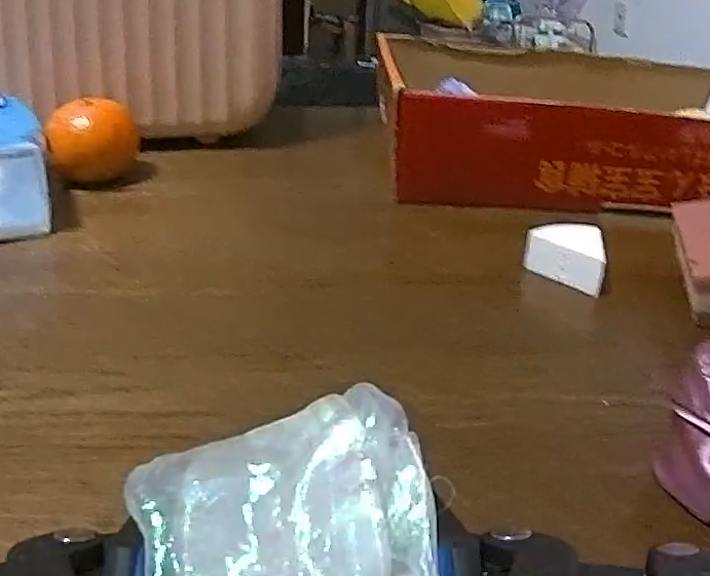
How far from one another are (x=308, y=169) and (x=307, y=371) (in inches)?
9.47

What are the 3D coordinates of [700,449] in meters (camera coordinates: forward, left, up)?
(0.226, -0.111, -0.050)

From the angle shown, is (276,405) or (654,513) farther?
(276,405)

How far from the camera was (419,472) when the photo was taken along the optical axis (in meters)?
0.120

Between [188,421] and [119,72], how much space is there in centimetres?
33.1

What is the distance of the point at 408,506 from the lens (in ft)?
0.380

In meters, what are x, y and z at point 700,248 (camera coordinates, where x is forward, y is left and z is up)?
(0.348, -0.168, 0.020)

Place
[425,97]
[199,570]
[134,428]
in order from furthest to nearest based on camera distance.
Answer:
[425,97] > [134,428] > [199,570]

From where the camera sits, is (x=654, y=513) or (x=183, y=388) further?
(x=183, y=388)

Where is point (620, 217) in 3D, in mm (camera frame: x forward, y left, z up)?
(463, -167, 45)

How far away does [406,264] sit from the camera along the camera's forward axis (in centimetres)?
39.0

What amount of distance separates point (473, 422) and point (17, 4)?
42.1 centimetres

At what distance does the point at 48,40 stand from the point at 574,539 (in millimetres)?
463

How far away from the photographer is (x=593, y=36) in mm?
2049

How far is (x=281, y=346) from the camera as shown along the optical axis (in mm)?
316

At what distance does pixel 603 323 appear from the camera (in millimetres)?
346

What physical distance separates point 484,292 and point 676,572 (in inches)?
11.06

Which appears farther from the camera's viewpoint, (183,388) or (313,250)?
(313,250)

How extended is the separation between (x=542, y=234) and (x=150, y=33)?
11.92 inches

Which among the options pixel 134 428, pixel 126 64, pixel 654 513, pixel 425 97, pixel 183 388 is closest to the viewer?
pixel 654 513

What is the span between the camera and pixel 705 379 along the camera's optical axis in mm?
229

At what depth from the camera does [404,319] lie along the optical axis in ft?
1.115

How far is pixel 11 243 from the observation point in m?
0.394
